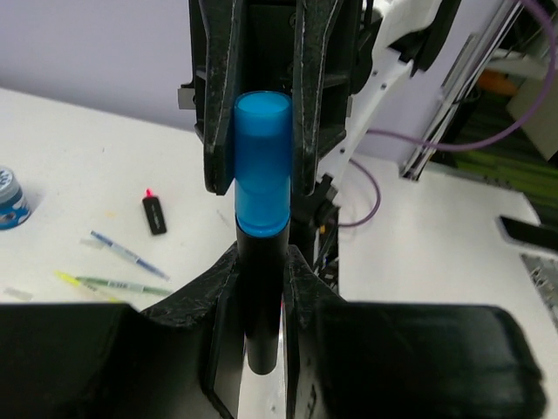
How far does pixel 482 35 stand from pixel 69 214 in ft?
2.45

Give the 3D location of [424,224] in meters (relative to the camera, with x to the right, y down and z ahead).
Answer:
(0.291, 0.024, 0.684)

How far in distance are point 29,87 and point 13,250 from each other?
485mm

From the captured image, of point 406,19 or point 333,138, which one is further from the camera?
point 406,19

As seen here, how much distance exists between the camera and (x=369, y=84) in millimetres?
453

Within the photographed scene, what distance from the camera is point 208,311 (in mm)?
76

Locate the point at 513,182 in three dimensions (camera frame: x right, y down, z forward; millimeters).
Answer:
(1683, -213, 2428)

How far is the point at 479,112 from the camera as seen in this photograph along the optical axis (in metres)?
3.19

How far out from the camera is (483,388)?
2.9 centimetres

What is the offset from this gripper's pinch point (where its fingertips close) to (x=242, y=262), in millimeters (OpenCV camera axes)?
(-6, -1, -39)

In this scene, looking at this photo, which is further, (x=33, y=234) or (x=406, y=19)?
(x=33, y=234)

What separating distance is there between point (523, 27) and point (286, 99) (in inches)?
31.69

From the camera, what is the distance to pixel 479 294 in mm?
588

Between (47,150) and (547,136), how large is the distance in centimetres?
350.9

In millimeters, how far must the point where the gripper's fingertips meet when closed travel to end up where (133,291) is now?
385

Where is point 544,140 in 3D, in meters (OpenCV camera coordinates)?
(2.247, -0.613, 2.865)

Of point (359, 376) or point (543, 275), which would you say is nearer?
point (359, 376)

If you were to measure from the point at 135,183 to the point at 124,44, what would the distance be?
29.5cm

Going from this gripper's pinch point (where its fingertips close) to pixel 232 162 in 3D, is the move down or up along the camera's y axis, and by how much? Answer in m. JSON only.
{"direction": "up", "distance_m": 0.029}

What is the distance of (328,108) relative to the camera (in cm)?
14.8

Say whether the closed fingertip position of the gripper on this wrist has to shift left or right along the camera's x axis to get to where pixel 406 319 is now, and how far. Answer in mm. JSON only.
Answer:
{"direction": "right", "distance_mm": 18}

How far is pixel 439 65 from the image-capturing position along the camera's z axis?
636 millimetres

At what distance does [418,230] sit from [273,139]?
0.65m

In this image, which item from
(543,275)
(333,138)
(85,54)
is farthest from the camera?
(85,54)

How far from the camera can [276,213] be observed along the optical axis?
0.10 metres

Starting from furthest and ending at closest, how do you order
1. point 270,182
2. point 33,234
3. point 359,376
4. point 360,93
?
point 33,234 > point 360,93 > point 270,182 > point 359,376

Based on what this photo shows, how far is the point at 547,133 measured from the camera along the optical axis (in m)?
2.85
